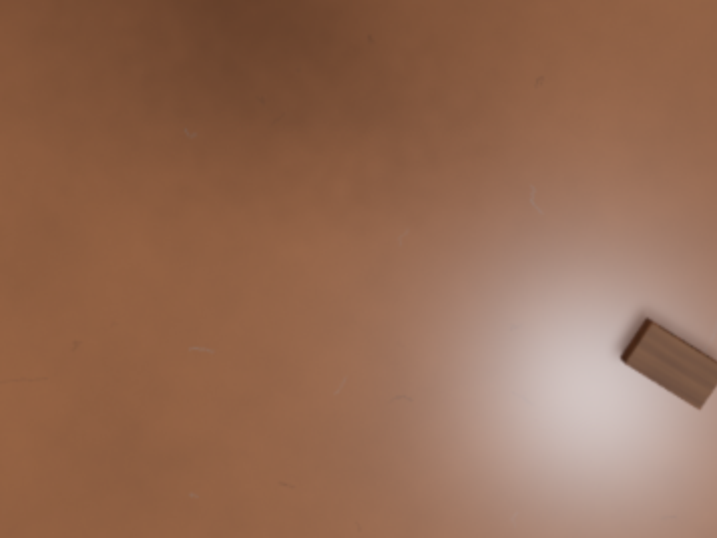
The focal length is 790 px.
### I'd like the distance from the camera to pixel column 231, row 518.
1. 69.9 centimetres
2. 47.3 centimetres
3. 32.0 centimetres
3.

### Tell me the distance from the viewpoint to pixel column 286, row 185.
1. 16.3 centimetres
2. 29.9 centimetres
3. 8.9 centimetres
2.

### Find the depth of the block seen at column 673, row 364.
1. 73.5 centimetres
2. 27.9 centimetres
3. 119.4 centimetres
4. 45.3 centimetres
2.

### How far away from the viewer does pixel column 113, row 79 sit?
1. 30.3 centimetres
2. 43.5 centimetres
1.

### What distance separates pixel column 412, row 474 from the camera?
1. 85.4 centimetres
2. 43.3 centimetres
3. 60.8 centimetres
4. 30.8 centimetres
4.

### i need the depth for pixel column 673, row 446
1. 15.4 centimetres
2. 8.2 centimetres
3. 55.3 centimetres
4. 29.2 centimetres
4.

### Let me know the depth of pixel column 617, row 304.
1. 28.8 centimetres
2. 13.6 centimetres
1.

